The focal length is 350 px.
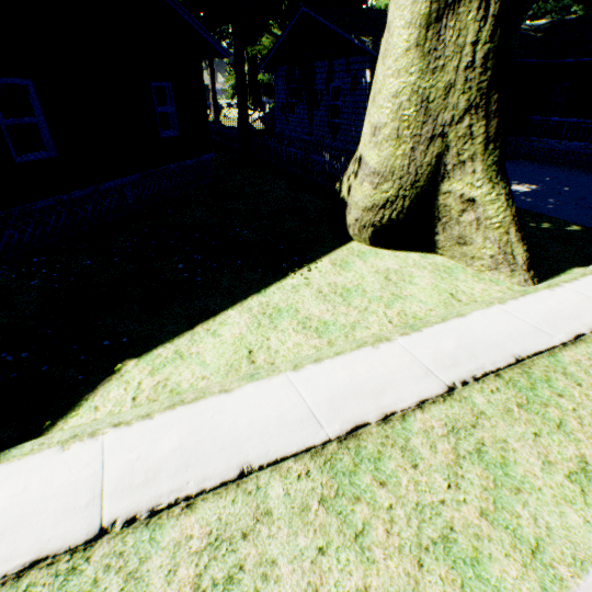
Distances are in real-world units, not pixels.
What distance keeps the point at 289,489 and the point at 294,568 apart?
0.65m

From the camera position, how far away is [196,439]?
12.3ft

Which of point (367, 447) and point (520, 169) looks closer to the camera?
point (367, 447)

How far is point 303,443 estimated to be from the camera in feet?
12.1

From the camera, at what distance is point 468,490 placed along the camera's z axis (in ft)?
10.6

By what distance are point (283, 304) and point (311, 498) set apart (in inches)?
144

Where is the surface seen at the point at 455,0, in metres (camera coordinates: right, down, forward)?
(2.90, -5.35, 6.59)

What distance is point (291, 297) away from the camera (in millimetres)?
6601

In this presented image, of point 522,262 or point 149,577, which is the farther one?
point 522,262

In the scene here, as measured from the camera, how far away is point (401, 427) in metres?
3.87

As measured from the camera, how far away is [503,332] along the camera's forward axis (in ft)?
17.8

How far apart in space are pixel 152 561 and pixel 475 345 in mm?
4705

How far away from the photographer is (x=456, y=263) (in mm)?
7872

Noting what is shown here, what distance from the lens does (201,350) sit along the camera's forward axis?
207 inches

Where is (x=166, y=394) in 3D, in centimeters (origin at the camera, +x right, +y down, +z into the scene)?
(-167, 127, 447)

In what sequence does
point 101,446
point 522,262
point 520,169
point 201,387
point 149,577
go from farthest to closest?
point 520,169, point 522,262, point 201,387, point 101,446, point 149,577

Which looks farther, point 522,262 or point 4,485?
point 522,262

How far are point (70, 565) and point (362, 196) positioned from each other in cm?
812

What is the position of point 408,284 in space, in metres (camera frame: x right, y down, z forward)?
(2.25, -0.22, 7.03)

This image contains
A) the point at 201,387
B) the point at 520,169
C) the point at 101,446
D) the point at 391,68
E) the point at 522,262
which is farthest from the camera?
the point at 520,169

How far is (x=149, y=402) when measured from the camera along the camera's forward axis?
4.34 meters

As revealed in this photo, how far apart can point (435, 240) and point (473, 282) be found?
1508 mm

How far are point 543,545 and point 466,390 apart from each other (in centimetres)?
176
